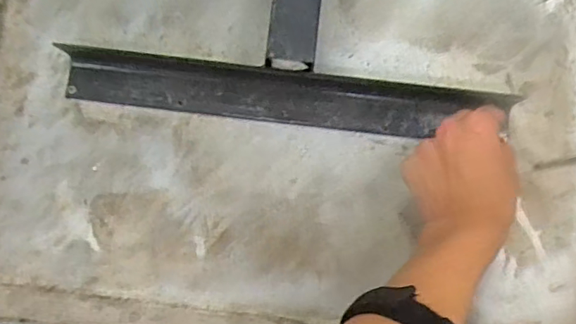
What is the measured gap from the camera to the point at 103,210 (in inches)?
17.67

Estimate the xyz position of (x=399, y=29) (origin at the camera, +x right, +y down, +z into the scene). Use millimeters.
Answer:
(105, -125, 477)

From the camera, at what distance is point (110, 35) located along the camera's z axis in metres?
0.475

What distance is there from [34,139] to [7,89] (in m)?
0.056

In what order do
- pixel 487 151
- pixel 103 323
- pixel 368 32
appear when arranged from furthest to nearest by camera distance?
1. pixel 368 32
2. pixel 103 323
3. pixel 487 151

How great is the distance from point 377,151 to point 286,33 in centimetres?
13.4

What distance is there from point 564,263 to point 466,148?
0.536 ft

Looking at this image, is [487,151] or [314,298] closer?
[487,151]

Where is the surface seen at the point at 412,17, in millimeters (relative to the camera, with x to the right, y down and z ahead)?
(117, -136, 478)

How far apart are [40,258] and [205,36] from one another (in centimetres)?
24.7

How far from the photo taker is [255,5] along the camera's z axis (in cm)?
47.8

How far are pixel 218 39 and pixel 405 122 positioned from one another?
19.0 centimetres

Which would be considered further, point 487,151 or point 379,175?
point 379,175

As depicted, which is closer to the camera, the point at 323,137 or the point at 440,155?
the point at 440,155

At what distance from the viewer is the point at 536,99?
0.465 metres

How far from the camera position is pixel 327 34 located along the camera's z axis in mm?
469

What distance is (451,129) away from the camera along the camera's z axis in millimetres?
387

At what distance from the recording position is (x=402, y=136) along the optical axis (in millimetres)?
458

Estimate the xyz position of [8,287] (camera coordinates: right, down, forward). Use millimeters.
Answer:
(-241, 108, 438)

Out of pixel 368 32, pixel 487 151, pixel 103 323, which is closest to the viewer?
pixel 487 151

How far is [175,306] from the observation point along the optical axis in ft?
1.423

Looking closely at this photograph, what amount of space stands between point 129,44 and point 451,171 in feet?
1.020

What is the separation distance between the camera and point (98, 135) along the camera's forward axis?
45.8 centimetres
